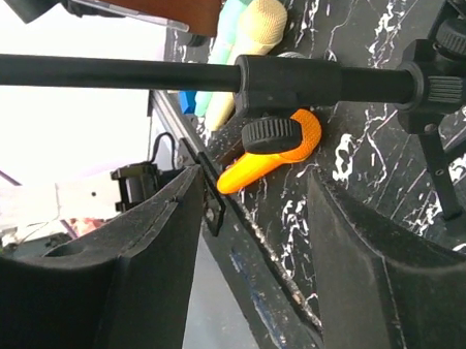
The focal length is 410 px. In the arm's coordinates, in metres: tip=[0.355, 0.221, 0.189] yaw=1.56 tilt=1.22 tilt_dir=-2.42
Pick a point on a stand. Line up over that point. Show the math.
Stand: pixel (434, 81)
Going straight down, the gripper lands at: (440, 151)
Error right in the image ≈ 0.020 m
Error up in the image ≈ 0.034 m
Image right, in the arm's axes = (cos(yaw), sin(yaw)) = (cos(1.56), sin(1.56)) = (0.011, 1.000)
Image up, in the arm's axes = (-sin(yaw), cos(yaw)) = (-1.000, 0.011)
Move = error right * image right + error up * image up = 0.020 * (0.011, 1.000) + 0.034 * (-1.000, 0.011) = (-0.034, 0.020) m
Goal = tip + move = (0.355, 0.221) + (-0.034, 0.020) = (0.321, 0.241) m
Distance to move = sqrt((-0.034)^2 + 0.020^2) = 0.039 m
Lined up to begin with (within 0.02 m)? 0.039 >= 0.02, so no
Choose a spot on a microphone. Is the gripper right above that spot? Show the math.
Microphone: pixel (250, 167)
Going straight down, the gripper lands at: (440, 151)
Error right in the image ≈ -0.268 m
Error up in the image ≈ -0.062 m
Image right, in the arm's axes = (cos(yaw), sin(yaw)) = (cos(1.56), sin(1.56)) = (0.011, 1.000)
Image up, in the arm's axes = (-sin(yaw), cos(yaw)) = (-1.000, 0.011)
Move = error right * image right + error up * image up = -0.268 * (0.011, 1.000) + (-0.062) * (-1.000, 0.011) = (0.059, -0.269) m
Goal = tip + move = (0.355, 0.221) + (0.059, -0.269) = (0.414, -0.048) m
Distance to move = sqrt(0.059^2 + (-0.269)^2) = 0.275 m
Lined up (within 0.02 m)? 0.275 >= 0.02, so no
